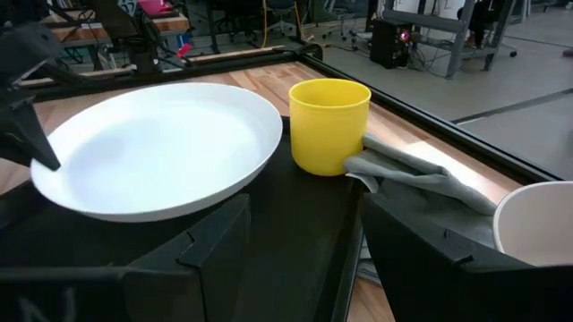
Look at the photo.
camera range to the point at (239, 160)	1.1 feet.
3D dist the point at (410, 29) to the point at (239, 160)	11.2 feet.
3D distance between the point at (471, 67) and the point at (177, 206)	12.5 feet.
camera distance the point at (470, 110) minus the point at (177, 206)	6.9 feet.
